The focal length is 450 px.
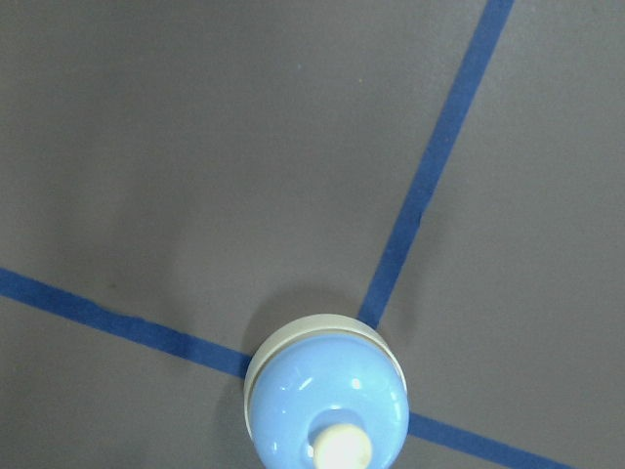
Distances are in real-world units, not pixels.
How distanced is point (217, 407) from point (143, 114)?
4.64 inches

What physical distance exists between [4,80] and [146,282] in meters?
0.087

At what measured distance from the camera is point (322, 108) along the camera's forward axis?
0.172m

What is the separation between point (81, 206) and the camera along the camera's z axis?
16.8 centimetres

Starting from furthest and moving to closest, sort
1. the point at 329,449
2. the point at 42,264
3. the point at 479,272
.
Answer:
1. the point at 479,272
2. the point at 42,264
3. the point at 329,449

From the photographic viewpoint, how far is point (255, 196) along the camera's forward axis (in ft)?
0.572

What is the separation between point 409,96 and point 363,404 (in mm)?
115

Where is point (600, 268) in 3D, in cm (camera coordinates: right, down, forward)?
(12.4, 1.4, 19.5)

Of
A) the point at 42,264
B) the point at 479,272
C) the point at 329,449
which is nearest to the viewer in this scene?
the point at 329,449

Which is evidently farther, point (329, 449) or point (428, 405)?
point (428, 405)

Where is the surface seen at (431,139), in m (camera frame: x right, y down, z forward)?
(0.047, -0.038, 0.179)

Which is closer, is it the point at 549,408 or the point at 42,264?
the point at 42,264

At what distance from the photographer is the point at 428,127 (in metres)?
0.178

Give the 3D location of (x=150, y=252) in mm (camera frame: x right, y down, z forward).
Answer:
(-62, 6, 173)

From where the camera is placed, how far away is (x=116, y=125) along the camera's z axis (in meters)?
0.165

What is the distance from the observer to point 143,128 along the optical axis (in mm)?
166

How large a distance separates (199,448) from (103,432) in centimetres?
3.9

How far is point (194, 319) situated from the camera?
0.179 meters

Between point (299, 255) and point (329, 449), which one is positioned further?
point (299, 255)

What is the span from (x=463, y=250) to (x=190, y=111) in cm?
12.1

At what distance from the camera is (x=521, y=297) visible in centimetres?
19.3

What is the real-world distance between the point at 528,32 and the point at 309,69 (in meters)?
0.088

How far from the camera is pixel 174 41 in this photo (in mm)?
163
